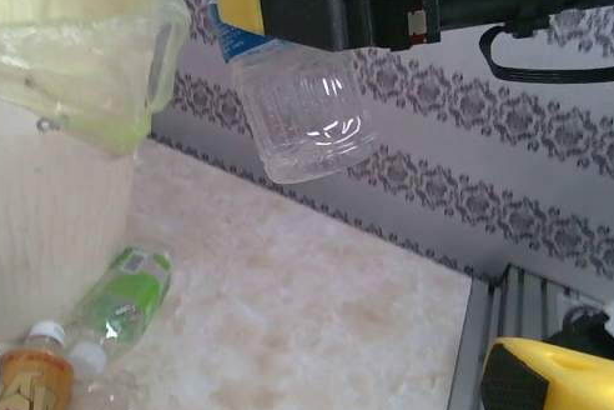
Does the ray from the fingers go within 2 inches of the blue-labelled bottle at column 293, row 100?
(a) Yes
(b) No
Answer: a
Quick check: fingertips to the blue-labelled bottle at column 293, row 100, along the approach axis, how far?
(a) 11 inches
(b) 18 inches
(c) 7 inches
Answer: c
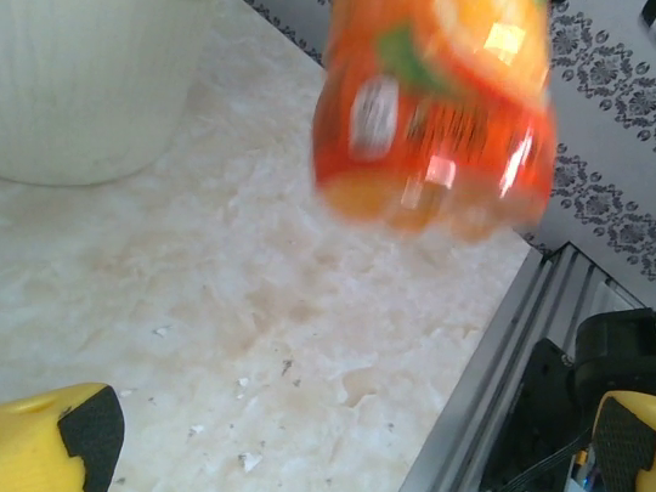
Quick check: fingertips to the label at column 459, row 40, along the approach axis, how far?
(a) 2 inches
(b) 3 inches
Answer: a
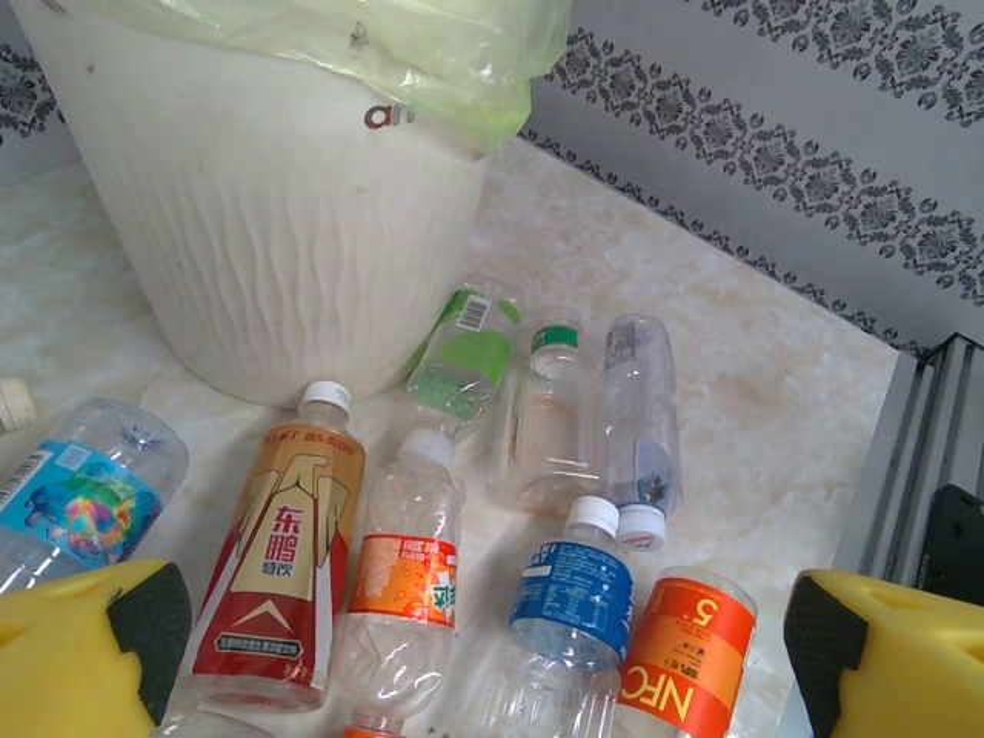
Quick check: fingertips to the gold-and-red bottle at column 285, row 561, along the approach axis, how far?
(a) 4 inches
(b) 1 inch
(c) 2 inches
(d) 6 inches
Answer: d
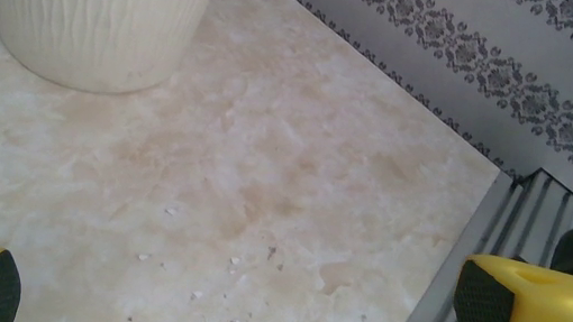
Quick check: fingertips to the rail at column 434, row 297, along the approach axis, how far?
(a) 100 inches
(b) 46 inches
(c) 21 inches
(d) 10 inches
Answer: d
